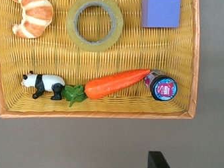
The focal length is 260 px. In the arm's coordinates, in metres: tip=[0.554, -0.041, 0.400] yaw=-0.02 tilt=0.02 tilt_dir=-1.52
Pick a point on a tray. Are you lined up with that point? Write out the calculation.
Tray: at (73, 62)
Going straight down, the gripper lands at: (83, 79)
Offset right in the picture ≈ -0.022 m
Offset up in the picture ≈ 0.038 m
Picture right, in the arm's axes = (cos(yaw), sin(yaw)) = (cos(-0.02), sin(-0.02)) = (1.000, -0.020)
Picture up, in the arm's axes = (-sin(yaw), cos(yaw)) = (0.020, 1.000)
Move = offset right × picture right + offset up × picture up = -0.022 × (1.000, -0.020) + 0.038 × (0.020, 1.000) = (-0.021, 0.038) m
Goal = tip + move = (0.554, -0.041) + (-0.021, 0.038) = (0.533, -0.003) m
Distance to move = √((-0.021)² + 0.038²) = 0.043 m
Lined up (within 0.02 m)? 0.043 ≥ 0.02, so no
